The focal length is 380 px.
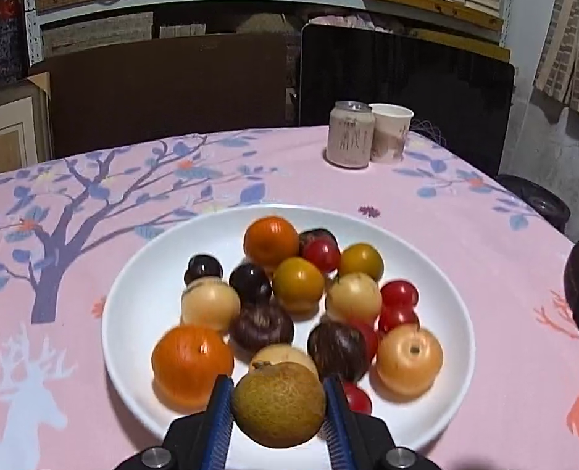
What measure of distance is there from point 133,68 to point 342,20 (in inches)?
30.25

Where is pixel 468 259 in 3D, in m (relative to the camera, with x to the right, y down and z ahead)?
(0.189, 0.021, 0.371)

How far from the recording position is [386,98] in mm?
1333

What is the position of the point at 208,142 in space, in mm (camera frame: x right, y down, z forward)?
(-126, -150, 587)

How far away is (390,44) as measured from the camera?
4.045 ft

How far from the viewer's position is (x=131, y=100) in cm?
116.2

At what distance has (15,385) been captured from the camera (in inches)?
7.95

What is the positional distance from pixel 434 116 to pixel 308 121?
0.532 meters

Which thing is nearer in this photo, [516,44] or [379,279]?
[379,279]

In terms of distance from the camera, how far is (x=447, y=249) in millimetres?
386

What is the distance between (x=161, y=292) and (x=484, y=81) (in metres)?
1.631

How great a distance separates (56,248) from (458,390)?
1.243 feet

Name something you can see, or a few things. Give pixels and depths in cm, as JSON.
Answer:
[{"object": "can", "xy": [349, 134], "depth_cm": 52.0}, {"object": "brownish-yellow fruit", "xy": [279, 403], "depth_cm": 10.1}, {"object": "pink cloth", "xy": [499, 258], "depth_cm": 37.9}, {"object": "paper cup", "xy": [391, 132], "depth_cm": 54.6}, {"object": "white plate", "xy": [134, 282], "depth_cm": 26.4}]

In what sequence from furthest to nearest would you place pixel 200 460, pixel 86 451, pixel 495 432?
pixel 495 432
pixel 86 451
pixel 200 460

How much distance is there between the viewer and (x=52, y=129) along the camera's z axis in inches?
42.72

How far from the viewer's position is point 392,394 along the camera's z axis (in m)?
0.221

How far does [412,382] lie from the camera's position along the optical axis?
0.685 feet

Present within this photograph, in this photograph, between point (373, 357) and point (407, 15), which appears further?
point (407, 15)
